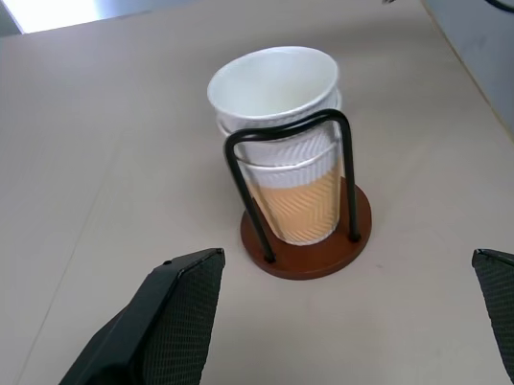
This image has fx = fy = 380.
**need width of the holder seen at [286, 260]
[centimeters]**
I'd estimate 7.1 centimeters.

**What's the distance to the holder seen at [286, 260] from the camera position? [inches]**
Estimated at 10.7 inches.

